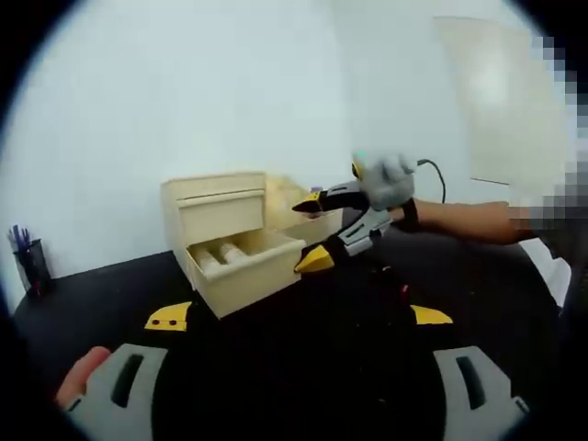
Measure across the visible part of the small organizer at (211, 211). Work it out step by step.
Real span ≈ 16.2 cm
Edges: (226, 174), (283, 288)
Apparent span = √((283 − 226)² + (288 − 174)²) = 127 px
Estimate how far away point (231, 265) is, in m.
0.18
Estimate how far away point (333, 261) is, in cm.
22.5
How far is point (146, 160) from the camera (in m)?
0.30
